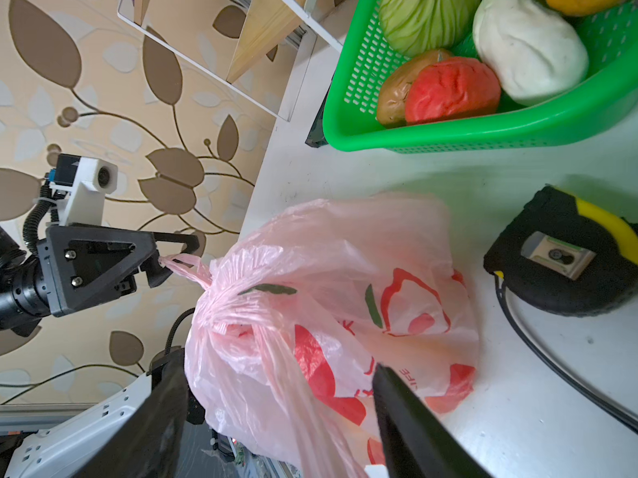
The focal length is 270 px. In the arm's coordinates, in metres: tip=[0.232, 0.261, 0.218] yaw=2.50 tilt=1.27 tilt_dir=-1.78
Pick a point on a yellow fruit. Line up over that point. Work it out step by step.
Yellow fruit: pixel (573, 6)
Where the gripper would land: (509, 398)
Error right in the picture ~ 0.148 m
Error up in the picture ~ 0.220 m
Picture right, in the arm's axes = (cos(yaw), sin(yaw)) = (cos(2.50), sin(2.50)) = (-0.801, 0.598)
Picture up, in the arm's axes = (-sin(yaw), cos(yaw)) = (-0.598, -0.801)
Move = error right * picture right + error up * picture up = 0.148 * (-0.801, 0.598) + 0.220 * (-0.598, -0.801) = (-0.250, -0.088) m
Goal = tip + move = (0.232, 0.261) + (-0.250, -0.088) = (-0.018, 0.173) m
Length of the move = sqrt((-0.250)**2 + (-0.088)**2) = 0.265 m
Lined up to begin with (within 0.02 m)? 0.265 >= 0.02, so no
